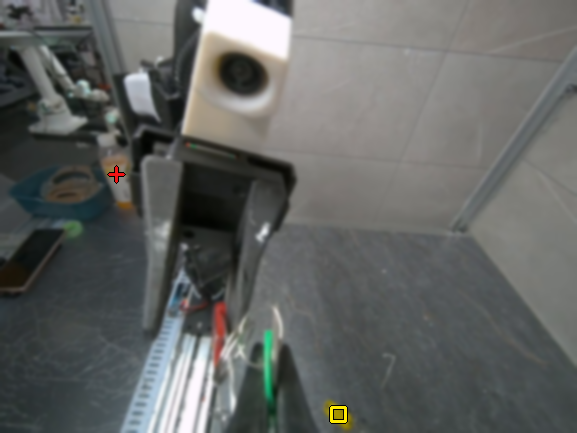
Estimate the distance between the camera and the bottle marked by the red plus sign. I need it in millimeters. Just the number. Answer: 627
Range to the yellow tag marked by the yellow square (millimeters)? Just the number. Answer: 407
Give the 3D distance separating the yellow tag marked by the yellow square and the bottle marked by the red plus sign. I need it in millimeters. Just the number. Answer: 719
